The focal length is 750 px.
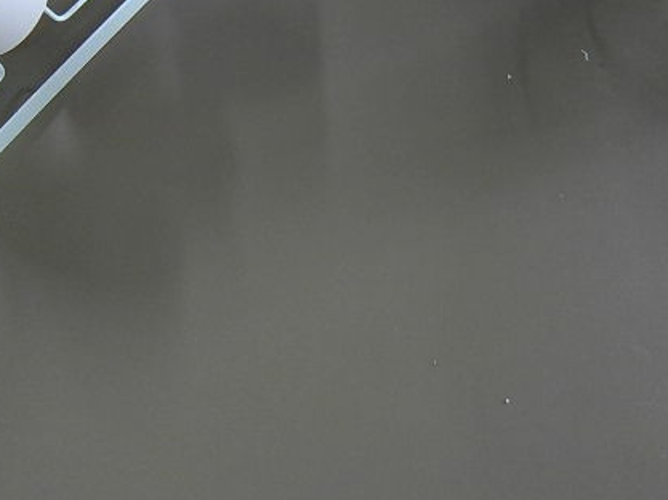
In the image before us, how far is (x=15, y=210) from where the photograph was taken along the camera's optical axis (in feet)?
1.439

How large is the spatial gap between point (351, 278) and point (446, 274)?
5.2cm

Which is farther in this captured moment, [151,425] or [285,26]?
[285,26]

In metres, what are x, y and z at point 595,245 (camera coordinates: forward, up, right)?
(0.401, 0.002, 0.142)

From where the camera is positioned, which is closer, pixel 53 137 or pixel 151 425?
pixel 151 425

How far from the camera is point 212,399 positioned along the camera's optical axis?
1.327 feet

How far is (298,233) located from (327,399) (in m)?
0.093

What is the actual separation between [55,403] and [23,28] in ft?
0.644

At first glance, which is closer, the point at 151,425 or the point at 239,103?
the point at 151,425

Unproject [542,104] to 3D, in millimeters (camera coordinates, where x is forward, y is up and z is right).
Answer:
(421, 83, 120)

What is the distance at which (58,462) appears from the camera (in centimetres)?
40.5

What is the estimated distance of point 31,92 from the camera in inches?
17.84

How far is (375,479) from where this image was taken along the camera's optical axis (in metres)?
0.388

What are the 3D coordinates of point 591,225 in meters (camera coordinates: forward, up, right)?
(0.404, 0.014, 0.142)

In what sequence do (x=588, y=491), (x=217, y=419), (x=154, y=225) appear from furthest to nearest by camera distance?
1. (x=154, y=225)
2. (x=217, y=419)
3. (x=588, y=491)

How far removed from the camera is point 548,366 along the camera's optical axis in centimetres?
39.1

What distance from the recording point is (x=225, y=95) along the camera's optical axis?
1.448ft

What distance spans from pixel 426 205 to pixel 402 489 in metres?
0.151

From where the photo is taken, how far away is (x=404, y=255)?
411 millimetres

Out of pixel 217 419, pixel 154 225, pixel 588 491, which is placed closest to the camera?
pixel 588 491

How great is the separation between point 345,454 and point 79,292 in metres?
0.173

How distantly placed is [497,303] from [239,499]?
0.169 m

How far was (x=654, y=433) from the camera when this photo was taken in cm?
37.9
